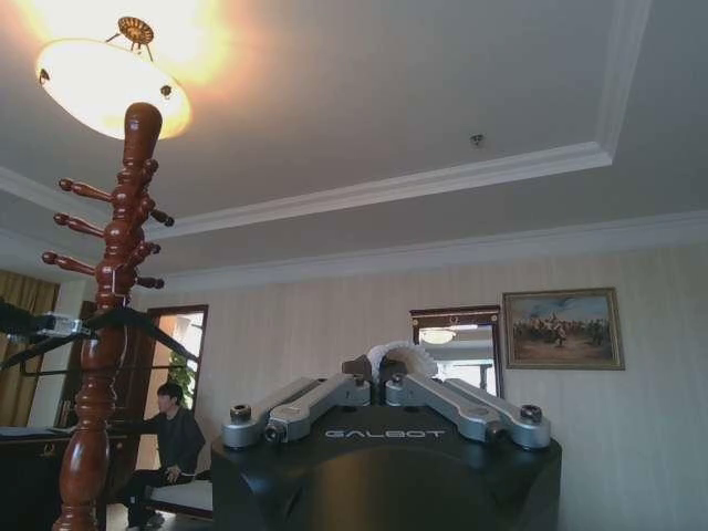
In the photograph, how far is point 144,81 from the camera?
5.454 ft

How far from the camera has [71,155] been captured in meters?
2.91

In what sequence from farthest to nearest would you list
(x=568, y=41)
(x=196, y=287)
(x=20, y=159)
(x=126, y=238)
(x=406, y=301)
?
1. (x=196, y=287)
2. (x=406, y=301)
3. (x=20, y=159)
4. (x=568, y=41)
5. (x=126, y=238)

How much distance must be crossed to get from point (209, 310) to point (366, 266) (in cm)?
193.1

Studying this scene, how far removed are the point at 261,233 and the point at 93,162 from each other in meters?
1.38

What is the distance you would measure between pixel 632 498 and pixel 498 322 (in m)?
1.44

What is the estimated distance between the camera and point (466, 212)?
3.31m

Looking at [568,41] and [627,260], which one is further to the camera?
[627,260]

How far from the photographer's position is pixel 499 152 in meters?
2.72

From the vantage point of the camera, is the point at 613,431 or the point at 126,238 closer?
the point at 126,238

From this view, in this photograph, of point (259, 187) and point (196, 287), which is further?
point (196, 287)

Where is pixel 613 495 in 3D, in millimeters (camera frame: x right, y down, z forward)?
(1788, 1535, 2899)

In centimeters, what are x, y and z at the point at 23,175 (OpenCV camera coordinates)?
(-242.8, -69.6, 319.9)

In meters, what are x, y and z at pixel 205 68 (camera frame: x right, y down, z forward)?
(-0.703, -0.981, 2.101)

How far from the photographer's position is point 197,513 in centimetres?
331.1

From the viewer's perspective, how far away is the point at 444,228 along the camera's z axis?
3.60 m

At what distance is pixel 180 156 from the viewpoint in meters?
2.89

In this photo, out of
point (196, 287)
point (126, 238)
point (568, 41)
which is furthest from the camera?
point (196, 287)

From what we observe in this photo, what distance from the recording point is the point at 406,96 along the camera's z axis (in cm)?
226.0

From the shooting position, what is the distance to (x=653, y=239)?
324.8 centimetres

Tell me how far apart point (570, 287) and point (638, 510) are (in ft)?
5.14

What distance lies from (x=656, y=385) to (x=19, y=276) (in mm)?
6001

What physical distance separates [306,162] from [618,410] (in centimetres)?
278.5
